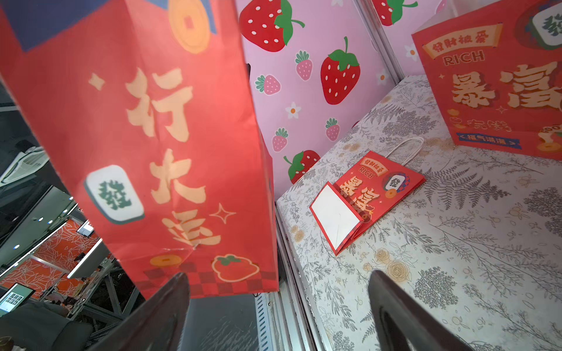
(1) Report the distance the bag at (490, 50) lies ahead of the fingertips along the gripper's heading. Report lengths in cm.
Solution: approx. 26.7 cm
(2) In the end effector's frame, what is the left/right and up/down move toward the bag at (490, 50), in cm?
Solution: right: 30.5 cm / up: 10.8 cm
